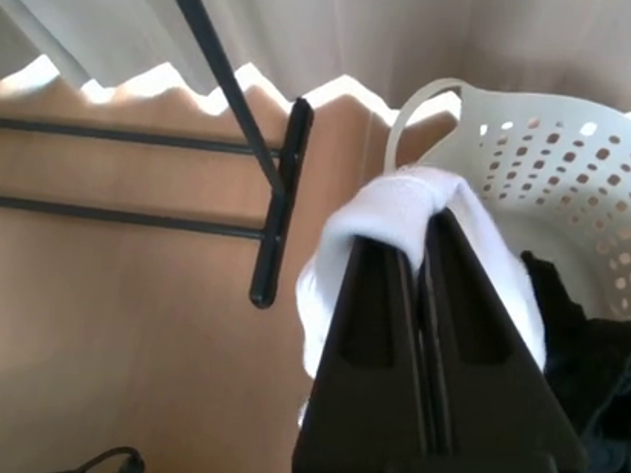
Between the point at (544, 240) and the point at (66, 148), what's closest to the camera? the point at (544, 240)
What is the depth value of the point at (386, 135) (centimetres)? around 96.1 centimeters
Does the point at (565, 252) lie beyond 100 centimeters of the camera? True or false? false
